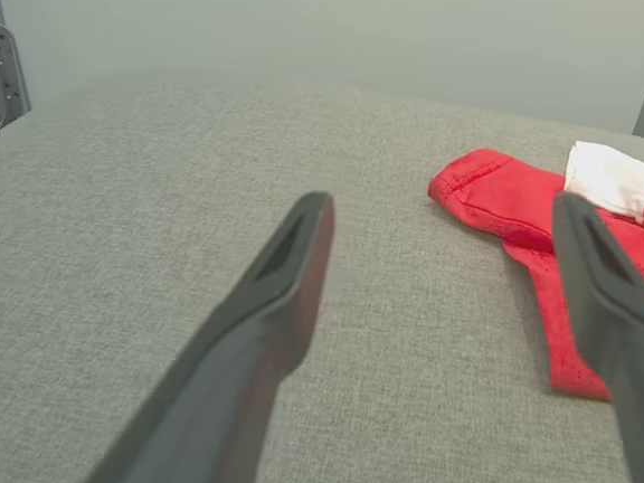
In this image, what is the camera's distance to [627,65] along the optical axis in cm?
67.1

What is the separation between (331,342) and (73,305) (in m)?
0.113

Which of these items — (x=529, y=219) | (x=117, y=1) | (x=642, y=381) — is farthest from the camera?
(x=117, y=1)

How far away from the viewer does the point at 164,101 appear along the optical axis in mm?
426

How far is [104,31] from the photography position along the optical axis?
0.793 m

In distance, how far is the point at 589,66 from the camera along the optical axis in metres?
0.685

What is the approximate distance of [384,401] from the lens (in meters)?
0.228

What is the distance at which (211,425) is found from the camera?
73 millimetres

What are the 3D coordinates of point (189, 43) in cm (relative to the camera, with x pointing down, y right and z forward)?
(-27.5, -18.2, 77.8)

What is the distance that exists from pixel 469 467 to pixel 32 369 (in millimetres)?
172

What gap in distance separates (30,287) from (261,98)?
221 mm

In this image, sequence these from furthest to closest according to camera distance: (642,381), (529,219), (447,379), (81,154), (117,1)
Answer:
(117,1) → (81,154) → (529,219) → (447,379) → (642,381)

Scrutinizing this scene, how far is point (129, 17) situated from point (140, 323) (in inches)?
25.38

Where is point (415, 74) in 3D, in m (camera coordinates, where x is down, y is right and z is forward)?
(-0.233, 0.128, 0.741)

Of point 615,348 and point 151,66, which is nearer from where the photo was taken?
point 615,348

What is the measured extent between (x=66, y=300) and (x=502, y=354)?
7.65 inches

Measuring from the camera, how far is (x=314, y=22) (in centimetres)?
72.5

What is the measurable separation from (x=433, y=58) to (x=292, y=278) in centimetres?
69.8

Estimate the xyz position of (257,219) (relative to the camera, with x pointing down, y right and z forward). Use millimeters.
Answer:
(-13, -34, 311)

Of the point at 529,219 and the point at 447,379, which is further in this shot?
the point at 529,219

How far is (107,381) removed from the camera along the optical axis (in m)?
0.235

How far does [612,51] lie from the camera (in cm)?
66.5

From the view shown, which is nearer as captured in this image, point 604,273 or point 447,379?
point 604,273
